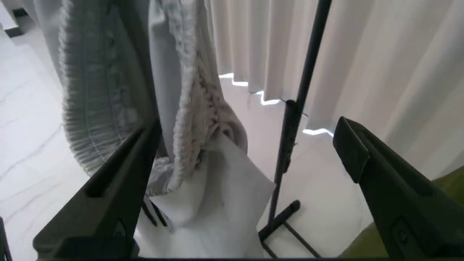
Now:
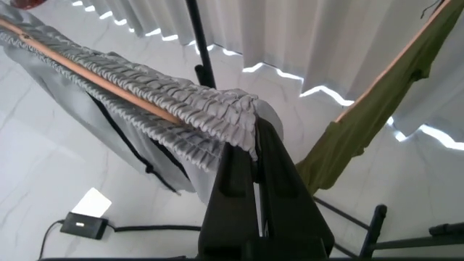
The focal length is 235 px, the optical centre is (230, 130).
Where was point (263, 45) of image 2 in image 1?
[334, 112]
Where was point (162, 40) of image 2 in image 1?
[232, 83]
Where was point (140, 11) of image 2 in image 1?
[222, 54]
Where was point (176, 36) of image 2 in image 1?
[246, 83]
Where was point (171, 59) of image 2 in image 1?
[235, 102]
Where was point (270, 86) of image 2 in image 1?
[330, 155]
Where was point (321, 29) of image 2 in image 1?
[410, 110]
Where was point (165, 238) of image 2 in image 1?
out of view
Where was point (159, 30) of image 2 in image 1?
[231, 75]
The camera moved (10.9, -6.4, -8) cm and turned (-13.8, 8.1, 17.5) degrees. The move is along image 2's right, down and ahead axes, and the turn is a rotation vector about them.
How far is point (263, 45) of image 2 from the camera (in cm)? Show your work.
Match in image 1: (334, 112)
Lens distortion: small
Corrected for the turn = (334, 112) rotated by (13.8, -8.1, -17.5) degrees = (283, 29)
Shift in x = 283 − 263 = 20 px
Pixels from centre = 283 − 230 = 53 px
Depth = (focal length × move right − pixels from centre × move ahead) ÷ shift = (235 × 10.9 − 53 × (-8)) ÷ 20 = (2561.5 − (-424)) ÷ 20 = 2985.5 ÷ 20 = 149.3 cm
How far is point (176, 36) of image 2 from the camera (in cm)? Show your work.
Match in image 1: (246, 83)
Lens distortion: small
Corrected for the turn = (246, 83) rotated by (13.8, -8.1, -17.5) degrees = (188, 23)
Shift in y = 23 − 36 = -13 px
Pixels from centre = 23 − 130 = -107 px
Depth = (focal length × move down − pixels from centre × move ahead) ÷ shift = (235 × (-6.4) − (-107) × (-8)) ÷ (-13) = (-1504 − 856) ÷ (-13) = -2360 ÷ (-13) = 181.5 cm
